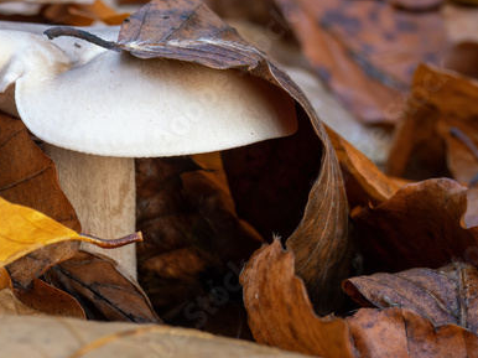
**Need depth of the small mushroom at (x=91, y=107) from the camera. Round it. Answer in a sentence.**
From the lens, the small mushroom at (x=91, y=107) is about 7 in away.

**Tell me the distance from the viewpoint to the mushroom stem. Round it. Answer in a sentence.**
Measured from the camera, the mushroom stem is 8 in away.

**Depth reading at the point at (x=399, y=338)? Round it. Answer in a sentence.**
The distance from the camera to the point at (x=399, y=338) is 7 in.

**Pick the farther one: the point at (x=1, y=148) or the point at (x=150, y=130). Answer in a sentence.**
Of the point at (x=1, y=148) and the point at (x=150, y=130), the camera is farther from the point at (x=1, y=148).

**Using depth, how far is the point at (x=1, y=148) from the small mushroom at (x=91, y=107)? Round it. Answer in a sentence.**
The vector from the point at (x=1, y=148) to the small mushroom at (x=91, y=107) has a length of 1 in.

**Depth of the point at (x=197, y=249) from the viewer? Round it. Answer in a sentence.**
Along the camera's viewing axis, the point at (x=197, y=249) is 9 in out.

